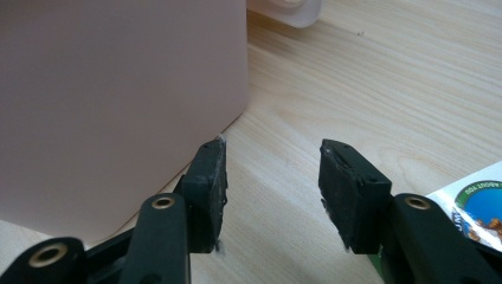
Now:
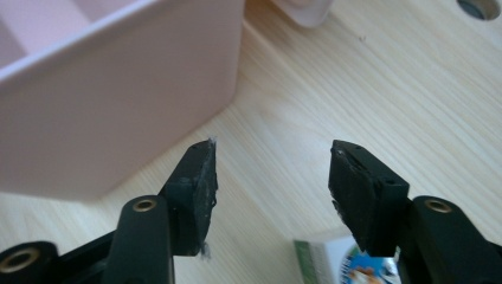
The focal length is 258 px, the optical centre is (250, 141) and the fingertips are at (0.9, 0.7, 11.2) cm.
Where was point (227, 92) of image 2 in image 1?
[241, 100]
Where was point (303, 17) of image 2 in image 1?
[298, 19]
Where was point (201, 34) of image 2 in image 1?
out of view
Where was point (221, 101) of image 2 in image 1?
[236, 109]
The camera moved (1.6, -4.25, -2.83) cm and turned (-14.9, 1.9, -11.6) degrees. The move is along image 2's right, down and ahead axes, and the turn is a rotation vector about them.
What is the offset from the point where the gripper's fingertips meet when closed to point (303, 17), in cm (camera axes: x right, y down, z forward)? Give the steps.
Same point in image 1: (298, 19)
Lens distortion: small
Corrected for the turn = (298, 19) rotated by (14.9, -1.9, 11.6) degrees = (332, -61)
Parallax in y = -61 - 17 = -78 px
Pixels from centre = -61 - 141 = -202 px
Depth = (focal length * move down - pixels from centre * move ahead) / parallax = (258 * (-4.25) - (-202) * (-2.83)) / (-78) = (-1096.5 - 571.66) / (-78) = -1668.16 / (-78) = 21.4 cm
Right of the camera = (x - centre x) * depth / focal length = (303 - 250) * 21.4 / 258 = 4.4 cm
Down from the camera = (y - centre y) * depth / focal length = (17 - 141) * 21.4 / 258 = -10.3 cm
Offset = (right, down, depth) - fingertips = (4.4, -10.3, 21.4) - (0.9, 0.7, 11.2) = (3.5, -11.0, 10.2) cm
Would the fingertips close on that exact spot? no
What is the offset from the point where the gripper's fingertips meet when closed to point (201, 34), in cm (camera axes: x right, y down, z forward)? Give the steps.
Same point in image 1: out of view, so can't triangulate
Estimated depth ≈ 12.0 cm
Right of the camera = (x - centre x) * depth / focal length = (201 - 250) * 12.0 / 258 = -2.3 cm
Down from the camera = (y - centre y) * depth / focal length = (34 - 141) * 12.0 / 258 = -5.0 cm
Offset = (right, down, depth) - fingertips = (-2.3, -5.0, 12.0) - (0.9, 0.7, 11.2) = (-3.2, -5.7, 0.8) cm
Would the fingertips close on that exact spot? no
